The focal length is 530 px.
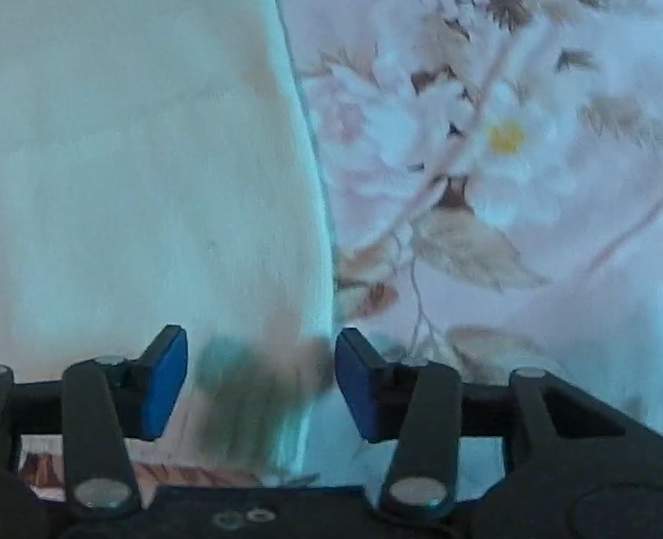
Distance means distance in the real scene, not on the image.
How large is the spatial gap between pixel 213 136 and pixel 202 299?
0.078 m

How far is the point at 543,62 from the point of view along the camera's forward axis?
8.78 inches

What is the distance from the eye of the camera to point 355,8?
10.22 inches

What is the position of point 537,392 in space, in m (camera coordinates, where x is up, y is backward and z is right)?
(-0.022, -0.088, 0.036)

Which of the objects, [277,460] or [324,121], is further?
[324,121]

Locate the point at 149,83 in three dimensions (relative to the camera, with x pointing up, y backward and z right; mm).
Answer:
(93, -248, -91)

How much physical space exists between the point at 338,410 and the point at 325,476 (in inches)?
0.82

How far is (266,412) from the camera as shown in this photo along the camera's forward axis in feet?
0.532

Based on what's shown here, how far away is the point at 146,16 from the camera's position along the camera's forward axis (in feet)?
0.921

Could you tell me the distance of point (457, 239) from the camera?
188mm

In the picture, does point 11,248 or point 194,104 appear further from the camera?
point 194,104

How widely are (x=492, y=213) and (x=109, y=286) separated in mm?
146

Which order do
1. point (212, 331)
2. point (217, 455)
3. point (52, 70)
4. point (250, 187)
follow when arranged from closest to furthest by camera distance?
point (217, 455), point (212, 331), point (250, 187), point (52, 70)

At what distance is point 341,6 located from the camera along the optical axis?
0.861ft

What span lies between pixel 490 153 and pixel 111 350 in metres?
0.162

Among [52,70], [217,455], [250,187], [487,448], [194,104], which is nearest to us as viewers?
[487,448]

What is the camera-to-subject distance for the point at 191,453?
0.159 meters

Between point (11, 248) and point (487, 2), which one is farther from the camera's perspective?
point (487, 2)

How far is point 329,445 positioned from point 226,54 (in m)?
0.192

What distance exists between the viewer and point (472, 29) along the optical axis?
24.0 cm

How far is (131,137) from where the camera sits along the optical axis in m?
0.230

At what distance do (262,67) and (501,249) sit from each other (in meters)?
0.141

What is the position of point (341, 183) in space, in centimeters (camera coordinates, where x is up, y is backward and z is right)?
(3.3, -20.4, 0.4)
